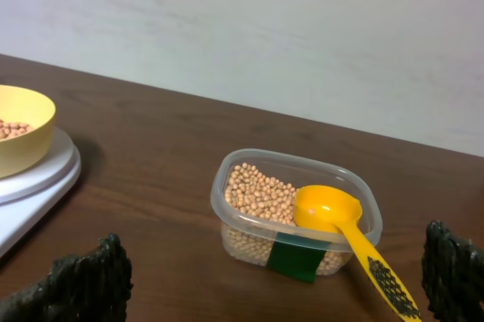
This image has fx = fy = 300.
The bowl located at column 13, row 103 lies roughly 35.4 cm from the fingertips.
The side offset from the fingertips to the bright yellow scoop works out to 5.7 cm right.
Measured at the fingertips, my distance to the white scale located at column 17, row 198 is 28.3 cm.
